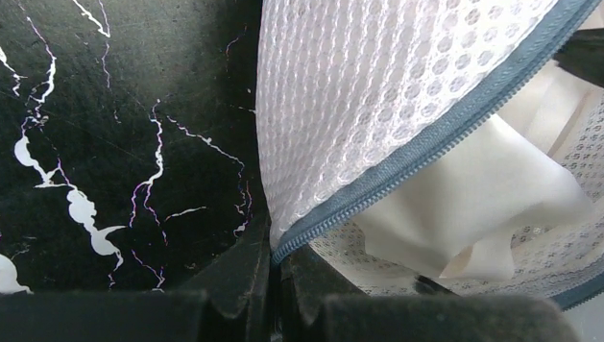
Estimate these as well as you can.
| estimated depth of the point at (204,13) (metres) | 0.145 |
| estimated depth of the point at (110,63) (metres) | 0.136 |
| estimated depth of the point at (496,78) (metres) | 0.080 |
| estimated depth of the point at (151,268) (metres) | 0.162 |
| estimated depth of the point at (193,99) (metres) | 0.152 |
| estimated depth of the point at (145,81) (metres) | 0.142 |
